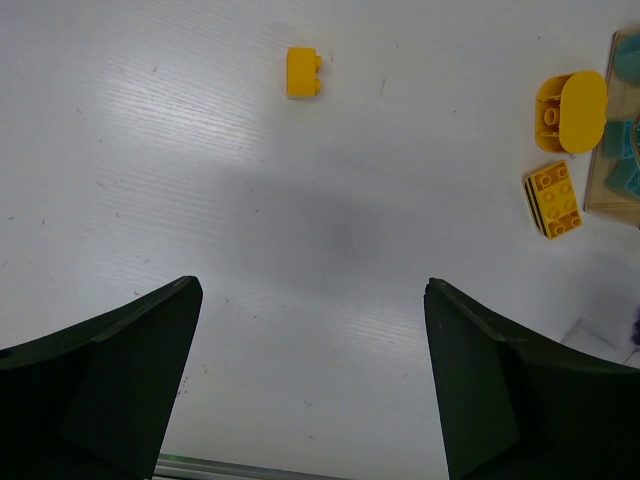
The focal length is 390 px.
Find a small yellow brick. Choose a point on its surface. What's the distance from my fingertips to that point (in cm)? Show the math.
Where the fingertips would meet: pixel (303, 287), depth ≈ 14.9 cm
Small yellow brick: pixel (303, 73), depth ≈ 27.4 cm
Ahead = object depth − fingertip depth = 27.4 − 14.9 = 12.5 cm
Right of the fingertips ≈ -0.5 cm
Down from the fingertips ≈ -13.6 cm
Distance = √(ahead² + right² + down²) = √(12.5² + (-0.5)² + (-13.6)²) = 18.5 cm
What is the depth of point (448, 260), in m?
0.358
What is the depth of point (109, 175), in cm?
30.3
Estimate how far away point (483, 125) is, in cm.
32.8
